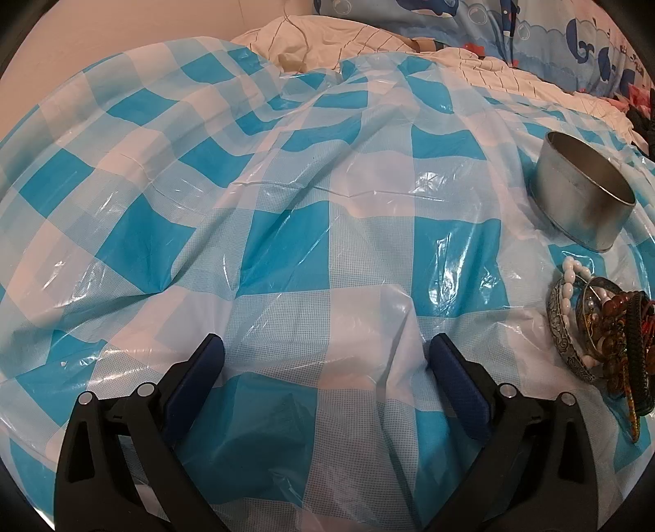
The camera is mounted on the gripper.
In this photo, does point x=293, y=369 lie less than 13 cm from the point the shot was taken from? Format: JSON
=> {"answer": true}
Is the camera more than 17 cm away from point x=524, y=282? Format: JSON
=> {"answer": false}
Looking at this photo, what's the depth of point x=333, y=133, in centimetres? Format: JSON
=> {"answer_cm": 12.7}
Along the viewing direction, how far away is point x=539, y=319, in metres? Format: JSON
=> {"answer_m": 0.077}
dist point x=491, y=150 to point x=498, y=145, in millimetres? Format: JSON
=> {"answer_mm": 11}
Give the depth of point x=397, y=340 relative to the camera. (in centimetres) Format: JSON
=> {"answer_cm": 8.8}
